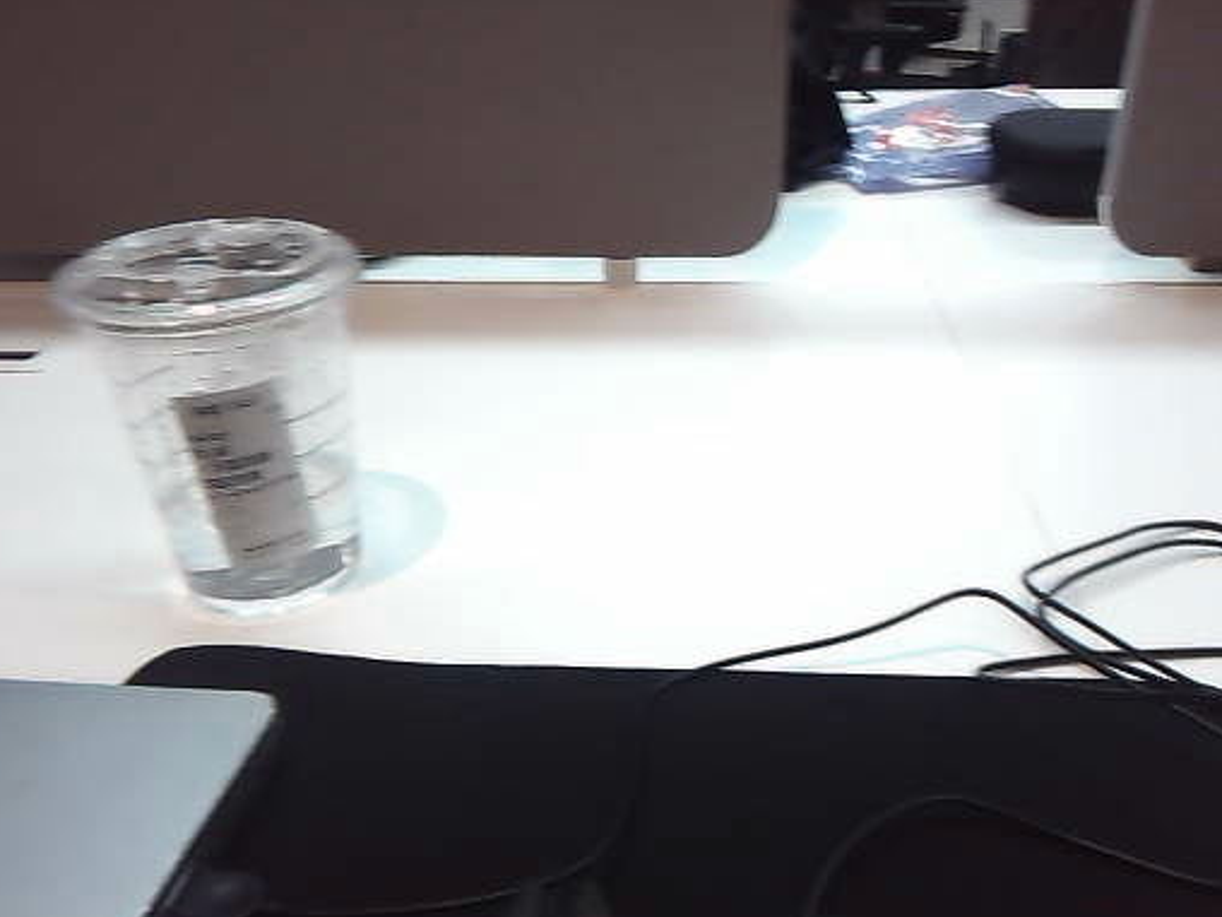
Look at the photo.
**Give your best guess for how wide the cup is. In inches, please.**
about 3.0 in

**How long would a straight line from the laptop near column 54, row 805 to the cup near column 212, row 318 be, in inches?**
about 5.8 in

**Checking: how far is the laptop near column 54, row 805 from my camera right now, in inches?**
about 11.2 in

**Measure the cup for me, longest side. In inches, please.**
about 5.4 in

